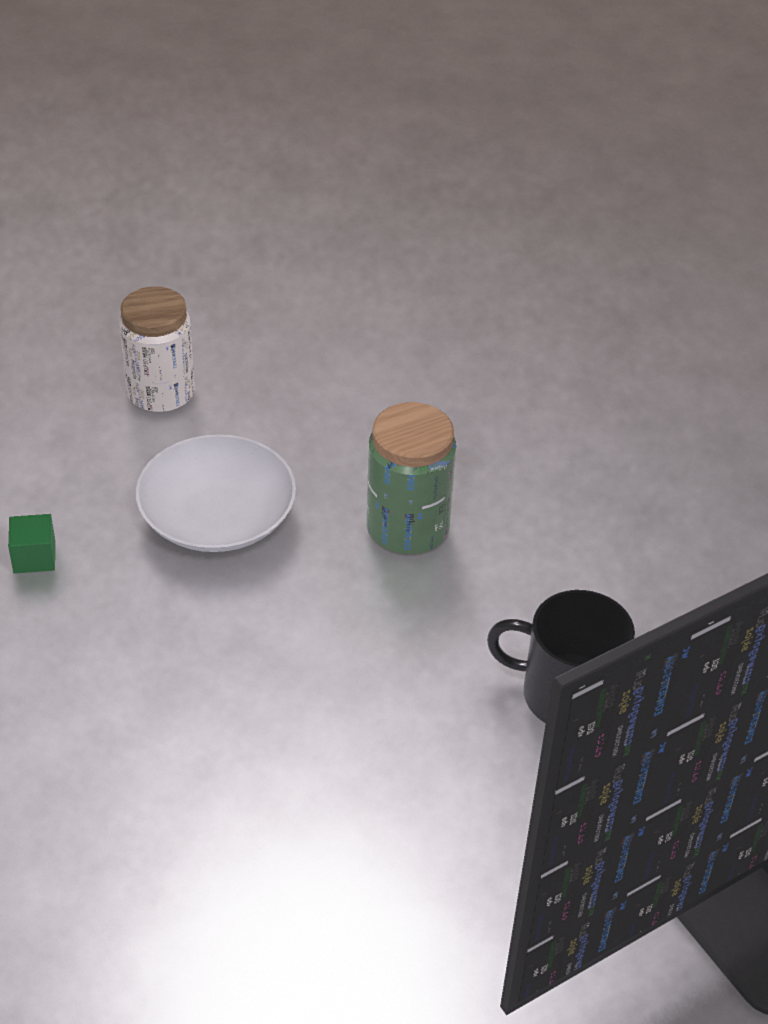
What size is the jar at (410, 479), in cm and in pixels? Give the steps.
Physical span ≈ 14.3 cm
Edges: (408, 553), (413, 402)
Span in pixels = √((413 - 408)² + (553 - 402)²) = 151 px
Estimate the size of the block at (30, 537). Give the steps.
Physical span ≈ 5.1 cm
Edges: (29, 515), (33, 571)
Span in pixels = √((33 - 29)² + (571 - 515)²) = 56 px
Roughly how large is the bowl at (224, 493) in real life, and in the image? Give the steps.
Physical span ≈ 14.8 cm
Edges: (136, 493), (294, 493)
Span in pixels = 294 - 136 = 158 px
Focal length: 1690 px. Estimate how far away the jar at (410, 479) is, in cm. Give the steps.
Distance = focal length · physical span / span in pixels = 1690 · 14.3 / 151 = 160.0 cm
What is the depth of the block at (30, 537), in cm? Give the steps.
Distance = focal length · physical span / span in pixels = 1690 · 5.1 / 56 = 153.9 cm
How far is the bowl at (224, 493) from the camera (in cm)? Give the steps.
Distance = focal length · physical span / span in pixels = 1690 · 14.8 / 158 = 158.3 cm
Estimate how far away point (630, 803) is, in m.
1.060
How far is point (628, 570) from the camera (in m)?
1.574
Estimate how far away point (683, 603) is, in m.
1.548
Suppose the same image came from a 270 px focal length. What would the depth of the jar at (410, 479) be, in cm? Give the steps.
Distance = focal length · physical span / span in pixels = 270 · 14.3 / 151 = 25.6 cm
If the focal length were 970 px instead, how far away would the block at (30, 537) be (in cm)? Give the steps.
Distance = focal length · physical span / span in pixels = 970 · 5.1 / 56 = 88.3 cm
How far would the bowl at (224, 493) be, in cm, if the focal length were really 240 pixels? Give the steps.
Distance = focal length · physical span / span in pixels = 240 · 14.8 / 158 = 22.5 cm
